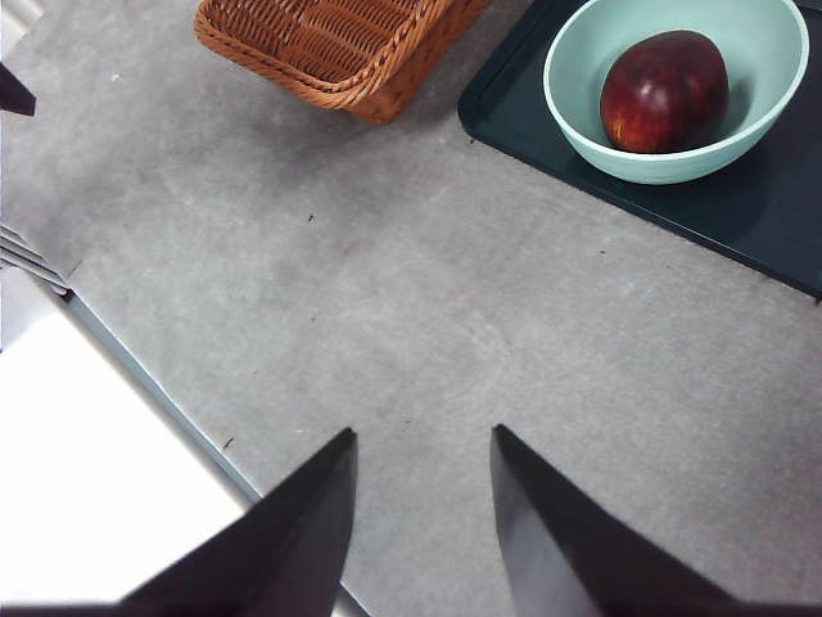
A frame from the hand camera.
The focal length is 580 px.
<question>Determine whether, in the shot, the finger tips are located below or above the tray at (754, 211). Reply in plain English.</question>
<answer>The finger tips appear below the tray at (754, 211) in the shot.</answer>
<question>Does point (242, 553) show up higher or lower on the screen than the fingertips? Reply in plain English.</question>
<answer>In the image, point (242, 553) appears lower than the fingertips.</answer>
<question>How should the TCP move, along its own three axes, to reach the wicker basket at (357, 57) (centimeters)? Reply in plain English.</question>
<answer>Measured from the fingertips in the gripper frame, the wicker basket lies 4.7 cm to the left, 8.9 cm up and 36.7 cm forward.</answer>
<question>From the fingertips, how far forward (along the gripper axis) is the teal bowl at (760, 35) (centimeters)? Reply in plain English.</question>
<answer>Measured along the approach axis, the fingertips are short of the teal bowl by 22.1 cm.</answer>
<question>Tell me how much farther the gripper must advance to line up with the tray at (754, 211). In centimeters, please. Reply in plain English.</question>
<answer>Looking down the gripper's axis, the fingertips are behind the tray at (754, 211) by 19.3 cm.</answer>
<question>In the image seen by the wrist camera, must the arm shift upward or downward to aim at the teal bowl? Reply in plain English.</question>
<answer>To aim directly at the teal bowl, the end effector must shift, in its own camera frame, up.</answer>
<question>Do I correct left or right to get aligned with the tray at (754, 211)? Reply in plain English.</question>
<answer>The side of the gripper that the tray at (754, 211) is on is the right.</answer>
